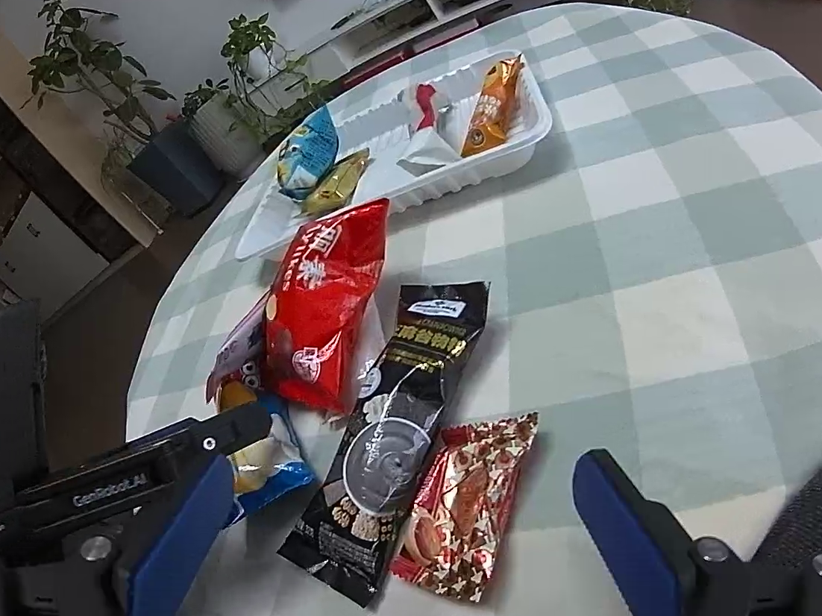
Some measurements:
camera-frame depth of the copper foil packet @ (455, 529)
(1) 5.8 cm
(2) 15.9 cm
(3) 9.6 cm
(2) 15.9 cm
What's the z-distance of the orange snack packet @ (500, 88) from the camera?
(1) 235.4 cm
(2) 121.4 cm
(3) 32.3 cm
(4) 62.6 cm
(3) 32.3 cm
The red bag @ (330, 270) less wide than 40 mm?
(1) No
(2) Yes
(1) No
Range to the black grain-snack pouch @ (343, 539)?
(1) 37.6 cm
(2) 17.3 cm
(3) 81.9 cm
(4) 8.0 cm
(2) 17.3 cm
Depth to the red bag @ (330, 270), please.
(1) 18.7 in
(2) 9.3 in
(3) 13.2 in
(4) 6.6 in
(2) 9.3 in
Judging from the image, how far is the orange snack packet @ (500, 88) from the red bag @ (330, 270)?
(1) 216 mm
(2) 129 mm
(1) 216 mm
